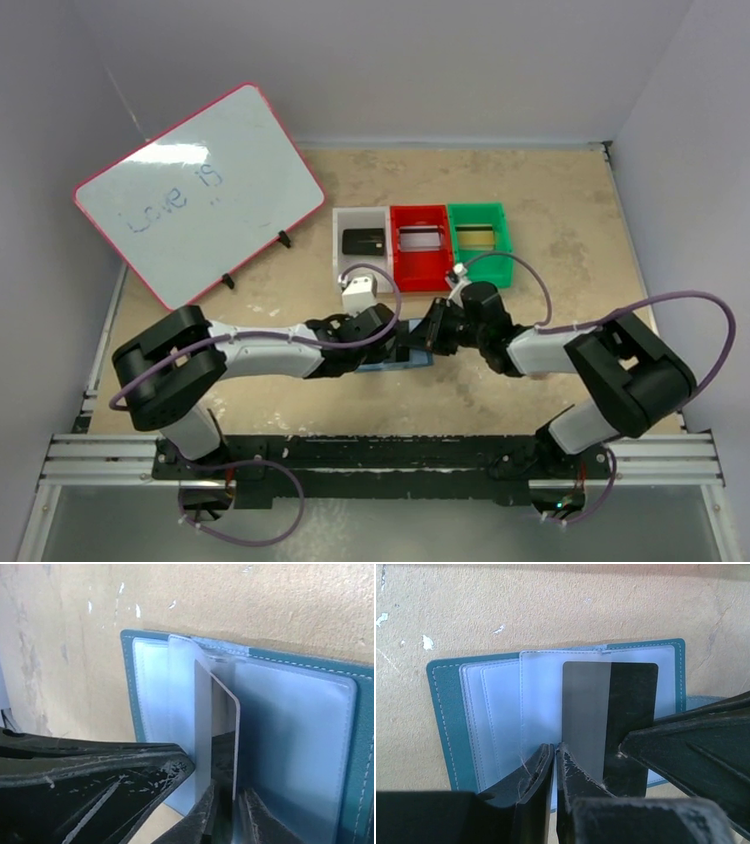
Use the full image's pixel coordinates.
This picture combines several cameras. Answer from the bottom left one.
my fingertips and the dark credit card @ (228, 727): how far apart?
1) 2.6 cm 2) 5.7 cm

1) 2.6 cm

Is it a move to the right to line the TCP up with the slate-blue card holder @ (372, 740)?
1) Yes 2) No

1) Yes

